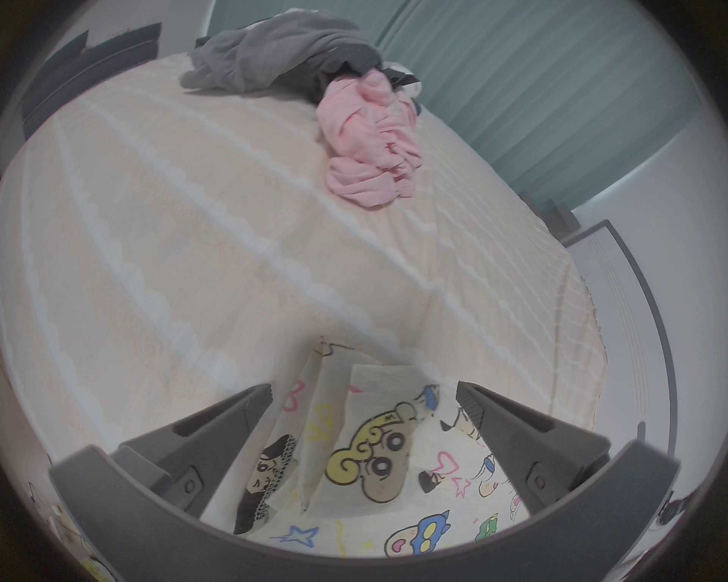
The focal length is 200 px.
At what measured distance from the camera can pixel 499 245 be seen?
35.0cm

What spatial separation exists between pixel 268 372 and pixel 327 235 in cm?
11.2

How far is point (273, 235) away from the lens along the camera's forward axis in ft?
0.443

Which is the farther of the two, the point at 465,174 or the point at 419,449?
the point at 465,174

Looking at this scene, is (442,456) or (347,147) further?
(347,147)

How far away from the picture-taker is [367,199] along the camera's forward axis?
0.611 ft

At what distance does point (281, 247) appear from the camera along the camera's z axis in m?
0.135

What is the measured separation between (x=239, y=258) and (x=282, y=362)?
0.240 feet

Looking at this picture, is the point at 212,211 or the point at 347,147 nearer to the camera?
the point at 212,211

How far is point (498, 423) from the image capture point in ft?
0.181

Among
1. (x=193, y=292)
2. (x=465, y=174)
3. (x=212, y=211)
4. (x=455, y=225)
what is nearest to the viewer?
(x=193, y=292)

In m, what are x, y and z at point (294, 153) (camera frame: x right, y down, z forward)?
(-0.075, -0.148, 0.178)

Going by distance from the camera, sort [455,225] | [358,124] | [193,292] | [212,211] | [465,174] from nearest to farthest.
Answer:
[193,292]
[212,211]
[358,124]
[455,225]
[465,174]

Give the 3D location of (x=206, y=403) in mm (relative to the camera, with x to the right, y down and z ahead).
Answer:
(-84, 61, 78)

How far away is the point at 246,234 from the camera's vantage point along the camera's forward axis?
0.412ft

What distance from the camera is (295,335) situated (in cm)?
11.7

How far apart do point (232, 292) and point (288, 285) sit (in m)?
0.036

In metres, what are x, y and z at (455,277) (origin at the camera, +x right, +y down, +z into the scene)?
(0.110, -0.016, 0.219)

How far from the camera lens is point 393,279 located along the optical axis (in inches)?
6.78

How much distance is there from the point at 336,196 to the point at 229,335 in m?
0.153

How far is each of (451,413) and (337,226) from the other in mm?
177

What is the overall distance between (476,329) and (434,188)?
0.234m

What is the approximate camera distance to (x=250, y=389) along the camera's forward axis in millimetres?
77
